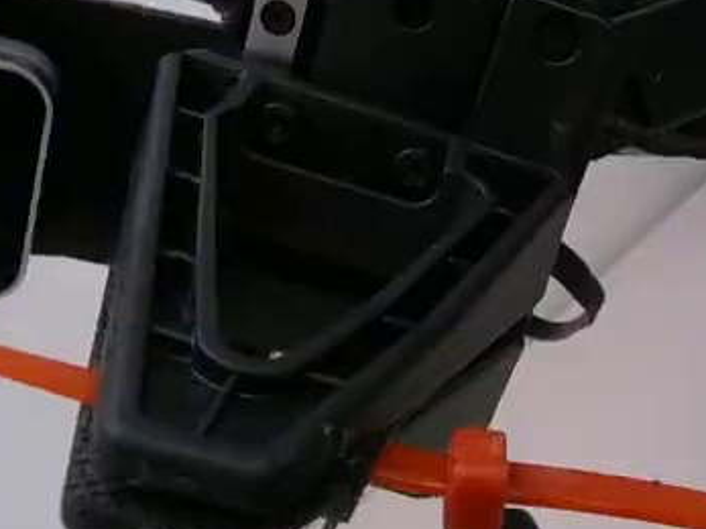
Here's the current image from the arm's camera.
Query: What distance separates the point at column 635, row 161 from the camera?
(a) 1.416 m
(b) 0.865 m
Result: b
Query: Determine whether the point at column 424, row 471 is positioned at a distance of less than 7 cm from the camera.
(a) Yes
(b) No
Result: b
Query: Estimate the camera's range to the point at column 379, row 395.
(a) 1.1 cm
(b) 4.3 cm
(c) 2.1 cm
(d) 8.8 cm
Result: d
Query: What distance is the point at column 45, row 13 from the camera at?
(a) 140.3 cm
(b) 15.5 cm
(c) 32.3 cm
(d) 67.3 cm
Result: b
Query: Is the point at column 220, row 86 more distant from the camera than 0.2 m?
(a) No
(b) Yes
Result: a
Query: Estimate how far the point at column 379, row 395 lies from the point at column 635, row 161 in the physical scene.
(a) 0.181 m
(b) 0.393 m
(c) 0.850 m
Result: c
